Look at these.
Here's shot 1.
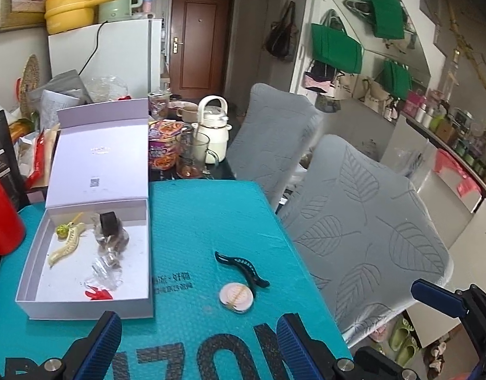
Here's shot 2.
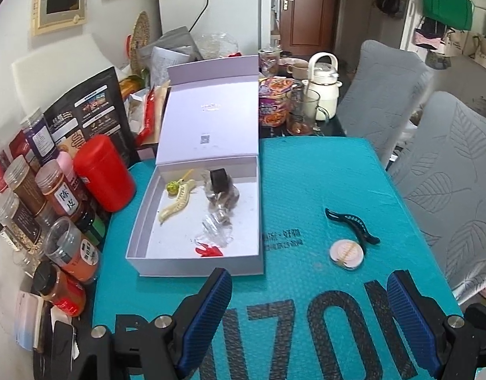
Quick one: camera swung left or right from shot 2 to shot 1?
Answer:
right
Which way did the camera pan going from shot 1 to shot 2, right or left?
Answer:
left
